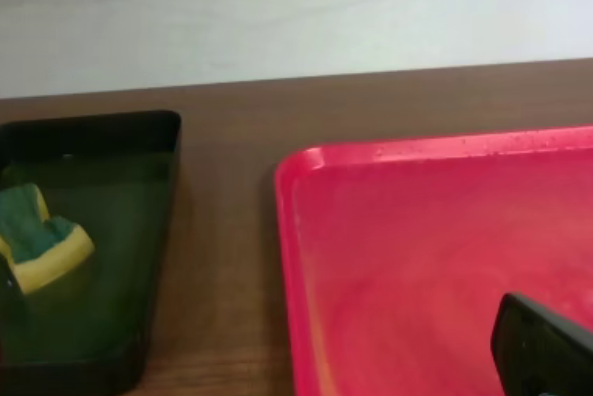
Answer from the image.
| fingertip-to-sponge seen at (41, 243) distance | 284 mm |
